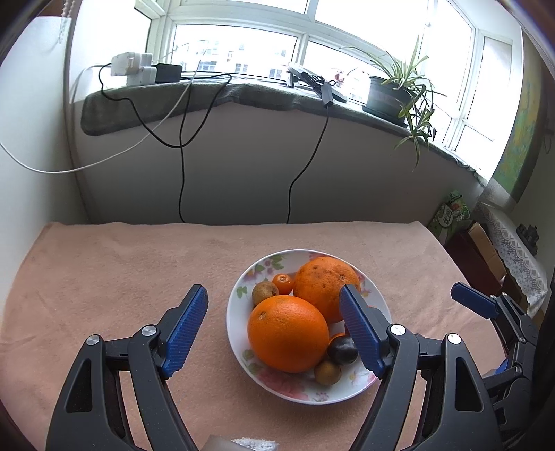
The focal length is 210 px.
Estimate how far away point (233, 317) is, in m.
0.183
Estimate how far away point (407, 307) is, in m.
0.255
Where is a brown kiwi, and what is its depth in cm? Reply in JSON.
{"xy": [263, 290], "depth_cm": 19.7}
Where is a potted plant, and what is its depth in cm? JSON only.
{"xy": [388, 98], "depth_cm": 41.7}
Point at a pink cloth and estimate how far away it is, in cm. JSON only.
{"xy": [108, 281], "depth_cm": 19.9}
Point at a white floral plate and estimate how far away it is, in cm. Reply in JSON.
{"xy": [299, 387], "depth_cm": 14.5}
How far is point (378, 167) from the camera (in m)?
0.486
